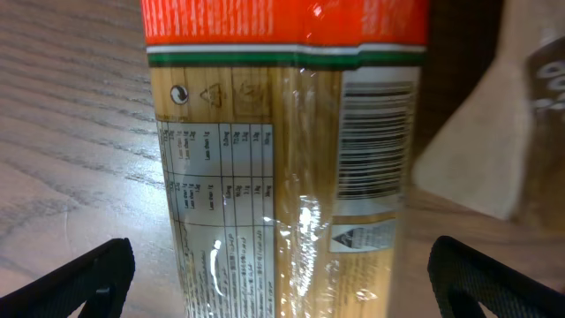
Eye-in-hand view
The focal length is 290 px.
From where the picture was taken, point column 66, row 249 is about 13 cm away.
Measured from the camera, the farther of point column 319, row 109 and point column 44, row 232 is point column 44, row 232.
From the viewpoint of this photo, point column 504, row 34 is 10 cm away.
